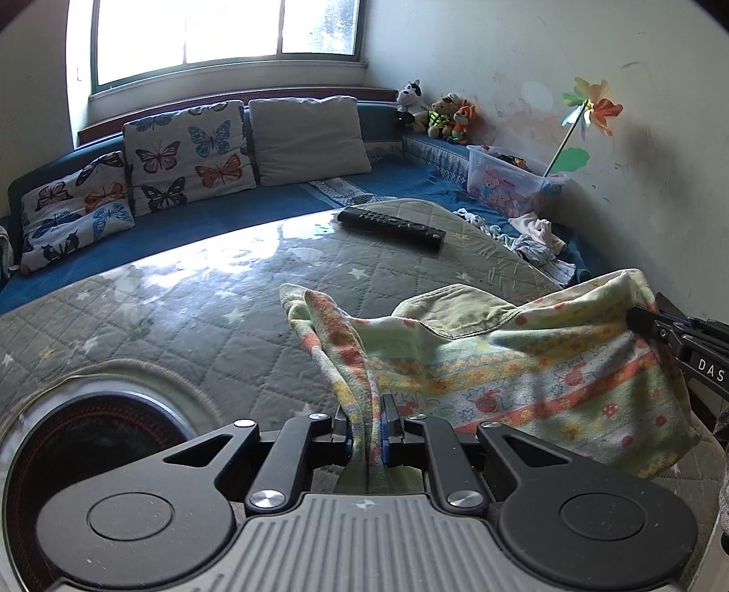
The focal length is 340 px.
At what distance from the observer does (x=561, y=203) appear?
4.348 ft

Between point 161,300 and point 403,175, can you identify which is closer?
point 161,300

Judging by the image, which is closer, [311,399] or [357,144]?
[311,399]

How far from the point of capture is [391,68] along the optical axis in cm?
193.9

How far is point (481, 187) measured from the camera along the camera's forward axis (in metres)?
1.424

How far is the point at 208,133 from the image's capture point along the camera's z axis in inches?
49.97

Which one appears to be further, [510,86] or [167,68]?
[167,68]

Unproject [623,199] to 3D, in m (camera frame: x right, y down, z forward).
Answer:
(1.074, -0.511, 1.052)

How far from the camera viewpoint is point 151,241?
1.087 m

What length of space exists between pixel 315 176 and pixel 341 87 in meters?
0.944

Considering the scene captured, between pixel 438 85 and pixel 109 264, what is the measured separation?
78.27 inches

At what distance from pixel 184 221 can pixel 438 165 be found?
131.1 centimetres

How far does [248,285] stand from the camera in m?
0.373

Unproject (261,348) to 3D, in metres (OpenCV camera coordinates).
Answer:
(-0.099, 0.026, 0.303)

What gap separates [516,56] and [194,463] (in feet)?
6.290

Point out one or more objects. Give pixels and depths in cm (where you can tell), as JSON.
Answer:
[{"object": "black remote control", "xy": [391, 227], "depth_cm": 48.3}, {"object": "quilted grey table", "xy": [192, 319], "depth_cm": 32.2}, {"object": "clear toy box", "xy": [505, 182]}, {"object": "small patterned garment", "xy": [510, 369]}, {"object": "blue sofa", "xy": [151, 237], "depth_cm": 110.4}]

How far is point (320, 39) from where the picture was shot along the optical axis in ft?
6.323

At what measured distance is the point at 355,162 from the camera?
1662 mm
